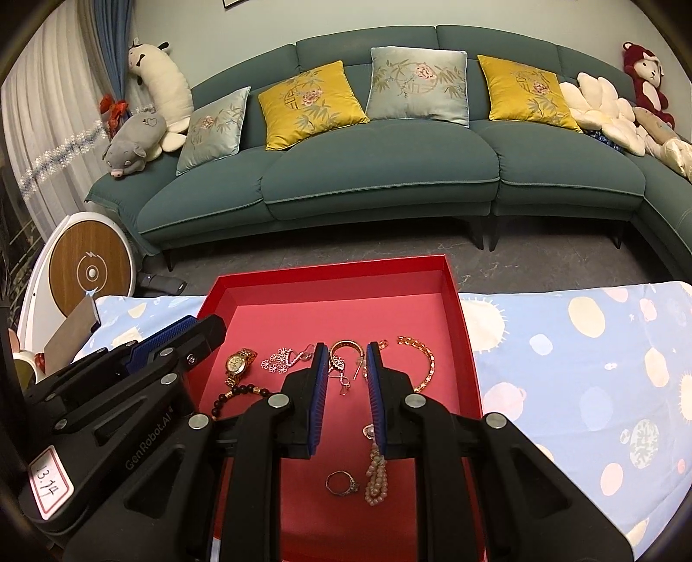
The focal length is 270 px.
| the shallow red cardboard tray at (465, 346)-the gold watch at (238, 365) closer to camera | shallow red cardboard tray |
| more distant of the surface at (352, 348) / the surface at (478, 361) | surface at (352, 348) |
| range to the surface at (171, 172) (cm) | 107 |
